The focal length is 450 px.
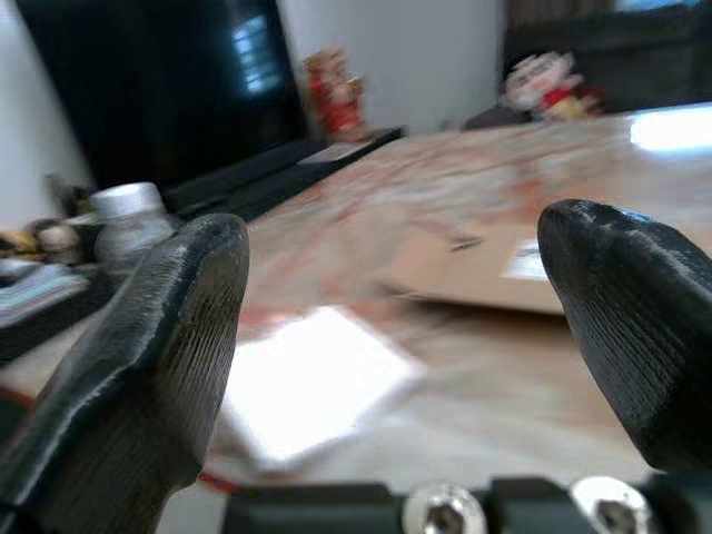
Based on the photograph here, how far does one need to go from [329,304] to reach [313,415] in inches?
5.60

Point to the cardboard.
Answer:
[478,261]

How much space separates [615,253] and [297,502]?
0.061 metres

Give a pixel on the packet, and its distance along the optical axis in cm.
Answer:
[313, 378], 26.5 cm

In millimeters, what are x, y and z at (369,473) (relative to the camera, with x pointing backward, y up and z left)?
(-214, -100, -9)

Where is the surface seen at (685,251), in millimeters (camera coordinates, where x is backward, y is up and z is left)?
(-65, 2, -49)

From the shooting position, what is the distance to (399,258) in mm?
401

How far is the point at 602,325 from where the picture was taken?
7.7cm

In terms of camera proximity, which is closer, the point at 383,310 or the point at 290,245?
the point at 383,310

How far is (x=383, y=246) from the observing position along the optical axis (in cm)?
47.0

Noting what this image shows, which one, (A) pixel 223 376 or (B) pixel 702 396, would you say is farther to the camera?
(A) pixel 223 376

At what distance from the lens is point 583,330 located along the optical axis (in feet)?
0.277

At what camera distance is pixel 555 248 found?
9.4 centimetres

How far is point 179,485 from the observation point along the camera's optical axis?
0.068 metres

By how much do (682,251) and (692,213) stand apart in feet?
1.365

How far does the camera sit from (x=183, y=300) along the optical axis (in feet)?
0.206

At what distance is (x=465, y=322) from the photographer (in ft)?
1.016

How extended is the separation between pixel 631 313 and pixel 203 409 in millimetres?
69

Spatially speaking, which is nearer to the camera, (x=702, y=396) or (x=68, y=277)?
(x=702, y=396)
